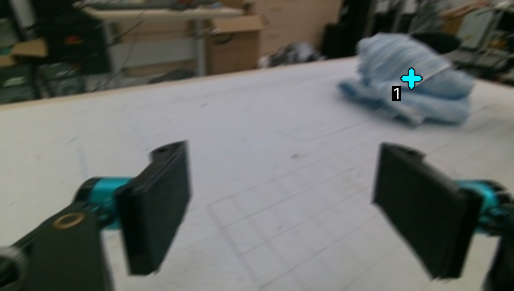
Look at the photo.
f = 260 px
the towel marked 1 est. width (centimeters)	10.4
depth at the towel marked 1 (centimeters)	32.6
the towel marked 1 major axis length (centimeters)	15.4
